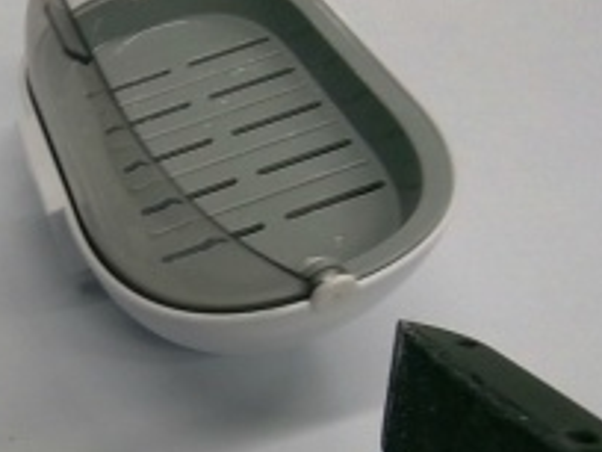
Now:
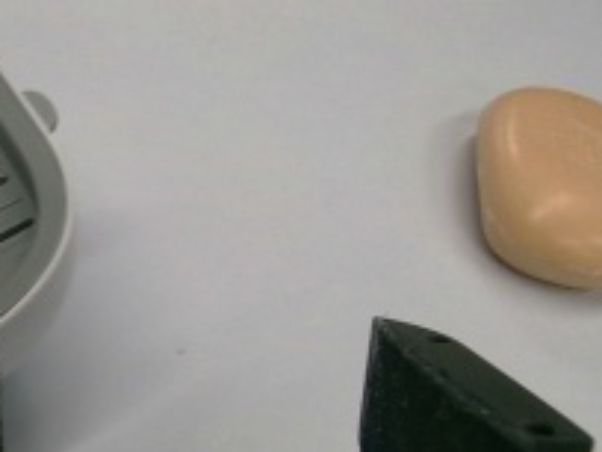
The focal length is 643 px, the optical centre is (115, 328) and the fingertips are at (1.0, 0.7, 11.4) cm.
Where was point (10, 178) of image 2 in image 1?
[354, 142]
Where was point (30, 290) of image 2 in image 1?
[414, 244]
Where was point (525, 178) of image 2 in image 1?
out of view
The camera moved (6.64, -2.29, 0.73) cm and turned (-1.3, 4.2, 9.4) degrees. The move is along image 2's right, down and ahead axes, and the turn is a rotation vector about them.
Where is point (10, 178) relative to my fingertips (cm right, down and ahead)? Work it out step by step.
In image 1: (354, 142)
Lens distortion: small
Without the rotation = (354, 142) rotated by (1.3, -4.2, -9.4) degrees = (270, 98)
Shift in x = 270 - 10 = 260 px
Pixels from centre = 270 - 115 = 155 px
Depth = (focal length * move right - pixels from centre * move ahead) / shift = (643 * 6.64 - 155 * 0.73) / 260 = (4269.52 - 113.15) / 260 = 4156.37 / 260 = 16.0 cm
Right of the camera = (x - centre x) * depth / focal length = (10 - 115) * 16.0 / 643 = -2.6 cm
Down from the camera = (y - centre y) * depth / focal length = (178 - 328) * 16.0 / 643 = -3.7 cm
From the fingertips = (right, down, depth) - fingertips = (-2.6, -3.7, 16.0) - (1.0, 0.7, 11.4) = (-3.6, -4.4, 4.6) cm
Between the fingers? no
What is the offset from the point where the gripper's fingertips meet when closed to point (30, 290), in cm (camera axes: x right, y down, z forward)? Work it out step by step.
In image 1: (414, 244)
Lens distortion: small
Without the rotation = (414, 244) rotated by (1.3, -4.2, -9.4) degrees = (342, 189)
Shift in x = 342 - 30 = 312 px
Pixels from centre = 342 - 115 = 227 px
Depth = (focal length * move right - pixels from centre * move ahead) / shift = (643 * 6.64 - 227 * 0.73) / 312 = (4269.52 - 165.71) / 312 = 4103.81 / 312 = 13.2 cm
Right of the camera = (x - centre x) * depth / focal length = (30 - 115) * 13.2 / 643 = -1.7 cm
Down from the camera = (y - centre y) * depth / focal length = (290 - 328) * 13.2 / 643 = -0.8 cm
From the fingertips = (right, down, depth) - fingertips = (-1.7, -0.8, 13.2) - (1.0, 0.7, 11.4) = (-2.7, -1.5, 1.8) cm
Between the fingers? no
